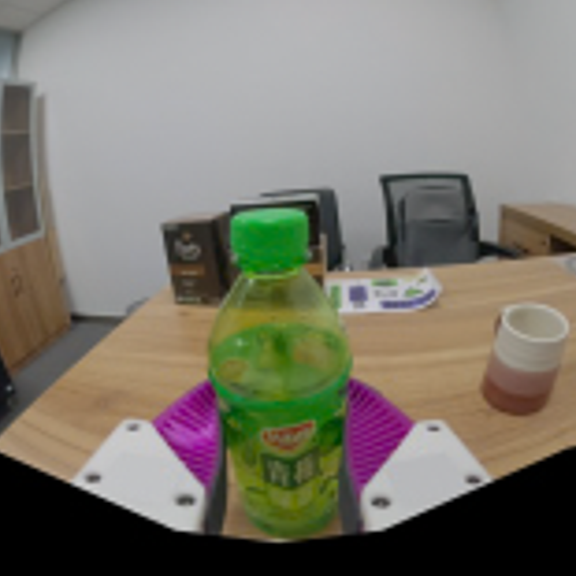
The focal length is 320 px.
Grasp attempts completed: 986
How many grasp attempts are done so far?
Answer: 986 grasp attempts
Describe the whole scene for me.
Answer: A gripper with purple ribbed fingers and white mounts is at a green-capped drink bottle over a wooden desk. A white and reddish mug, a dark box and a printed sheet are also on the desk. Behind it are dark office chairs, a plain white wall and a wooden cabinet on the left.
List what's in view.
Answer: Bottle, mug, dark box, printed sheet, desk, office chairs, cabinet, gripper
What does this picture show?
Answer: A gripper's view of a green drink bottle at a wooden office desk, with a mug to the right and chairs behind.
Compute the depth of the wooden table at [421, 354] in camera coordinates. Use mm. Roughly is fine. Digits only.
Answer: 354
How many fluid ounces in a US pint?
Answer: 16 US fluid ounces
